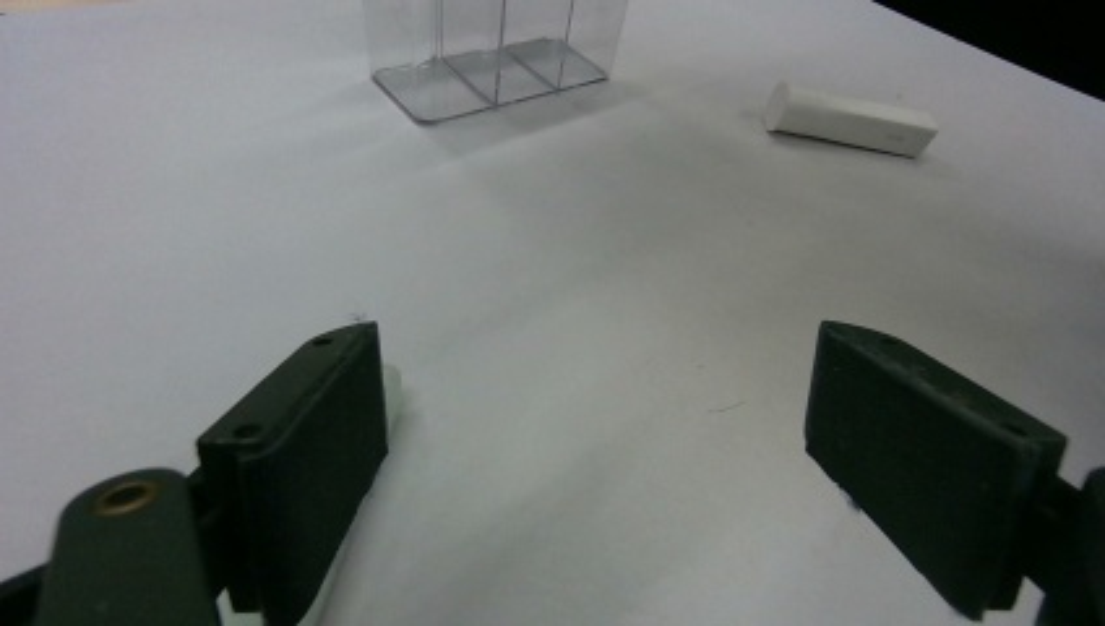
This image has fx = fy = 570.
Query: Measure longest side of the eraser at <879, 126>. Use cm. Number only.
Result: 9.4
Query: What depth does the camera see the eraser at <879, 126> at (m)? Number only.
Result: 0.310
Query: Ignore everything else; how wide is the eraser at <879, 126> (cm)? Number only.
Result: 2.3
